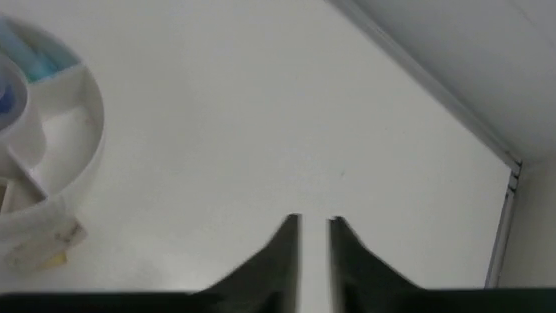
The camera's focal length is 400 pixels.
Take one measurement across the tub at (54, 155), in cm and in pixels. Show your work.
True size ≈ 17.1 cm
Edge pixels: (48, 260), (49, 35)
Apparent size = √((49 - 48)² + (260 - 35)²) = 225 px
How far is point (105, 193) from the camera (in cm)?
35.5
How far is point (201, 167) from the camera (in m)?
0.405
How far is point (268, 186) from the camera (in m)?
0.437
